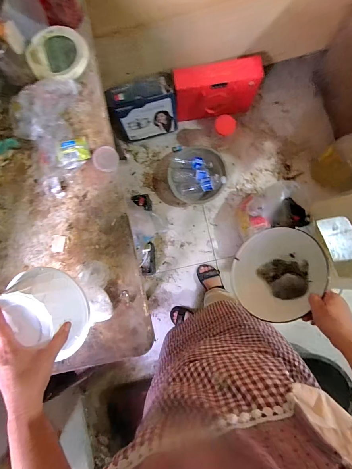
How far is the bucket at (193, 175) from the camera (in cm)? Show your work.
Edge pixels: (167, 175), (226, 175)
True span ≈ 29.6 cm
Span in pixels = 226 − 167 = 59 px
Focal length ≈ 260 px
Depth = focal length × true span / span in pixels = 260 × 29.6 / 59 = 130.4 cm
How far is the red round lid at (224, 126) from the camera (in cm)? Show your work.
Edge pixels: (214, 125), (236, 125)
True span ≈ 10.0 cm
Span in pixels = 236 − 214 = 22 px
Depth = focal length × true span / span in pixels = 260 × 10.0 / 22 = 118.2 cm
